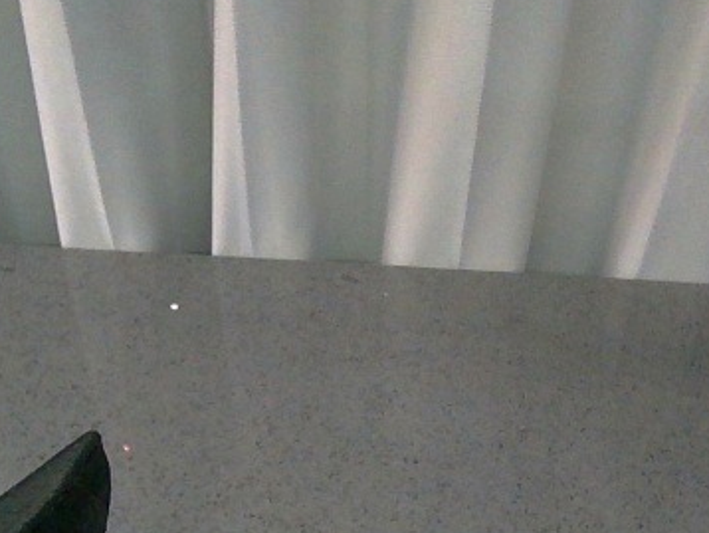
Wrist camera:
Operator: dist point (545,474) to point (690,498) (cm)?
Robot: 8.4 cm
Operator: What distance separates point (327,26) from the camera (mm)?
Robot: 593 mm
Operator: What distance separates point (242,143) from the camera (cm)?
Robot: 61.6 cm
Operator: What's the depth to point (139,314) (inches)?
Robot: 23.9 in
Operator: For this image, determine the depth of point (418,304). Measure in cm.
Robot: 63.1 cm
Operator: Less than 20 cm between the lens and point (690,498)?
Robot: no
